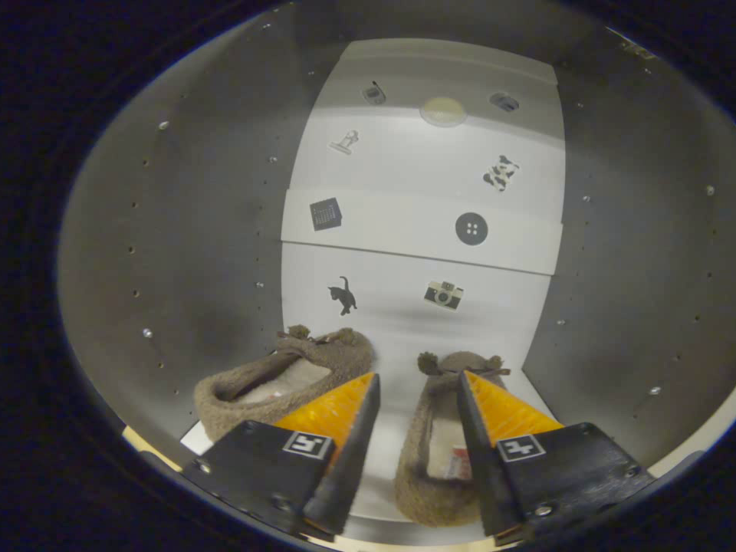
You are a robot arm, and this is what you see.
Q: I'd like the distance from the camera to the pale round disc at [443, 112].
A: ~24.3 centimetres
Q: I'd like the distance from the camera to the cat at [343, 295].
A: ~30.2 centimetres
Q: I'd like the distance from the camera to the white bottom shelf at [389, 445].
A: ~17.1 centimetres
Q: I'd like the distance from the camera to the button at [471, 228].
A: ~25.4 centimetres
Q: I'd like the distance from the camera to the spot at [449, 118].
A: ~24.3 centimetres
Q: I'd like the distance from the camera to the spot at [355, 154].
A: ~27.3 centimetres
